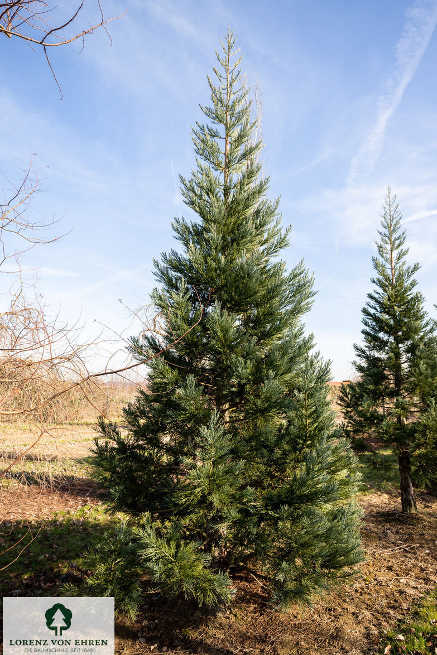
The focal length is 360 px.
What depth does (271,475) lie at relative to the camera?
4665mm

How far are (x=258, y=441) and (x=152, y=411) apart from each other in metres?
1.42

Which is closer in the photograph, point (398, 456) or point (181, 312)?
point (181, 312)

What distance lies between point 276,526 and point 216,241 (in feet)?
12.1

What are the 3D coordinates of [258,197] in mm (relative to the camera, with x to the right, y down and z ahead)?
(610, -1997, 5508)

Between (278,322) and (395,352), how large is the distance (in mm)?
4968

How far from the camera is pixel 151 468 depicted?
16.1ft

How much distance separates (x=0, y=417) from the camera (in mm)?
4744

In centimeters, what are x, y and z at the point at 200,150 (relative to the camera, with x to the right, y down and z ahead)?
(-30, -285, 578)

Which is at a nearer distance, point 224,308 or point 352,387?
point 224,308

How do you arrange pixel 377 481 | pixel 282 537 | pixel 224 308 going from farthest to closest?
1. pixel 377 481
2. pixel 224 308
3. pixel 282 537

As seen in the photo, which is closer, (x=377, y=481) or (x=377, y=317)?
(x=377, y=317)

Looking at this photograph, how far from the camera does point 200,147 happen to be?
5.78 meters

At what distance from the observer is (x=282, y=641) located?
4.26m

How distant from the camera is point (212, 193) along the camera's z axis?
5489mm

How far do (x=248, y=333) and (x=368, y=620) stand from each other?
3996 millimetres

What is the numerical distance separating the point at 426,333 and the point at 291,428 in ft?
19.3

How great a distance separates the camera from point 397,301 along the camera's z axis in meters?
8.82

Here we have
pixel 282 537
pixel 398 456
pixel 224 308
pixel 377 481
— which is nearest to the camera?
pixel 282 537

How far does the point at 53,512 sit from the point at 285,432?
6715mm

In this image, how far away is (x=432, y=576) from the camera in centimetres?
572

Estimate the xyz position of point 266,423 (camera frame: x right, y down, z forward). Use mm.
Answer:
(611, 1214, 4537)

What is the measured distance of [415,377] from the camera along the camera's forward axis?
7977 mm
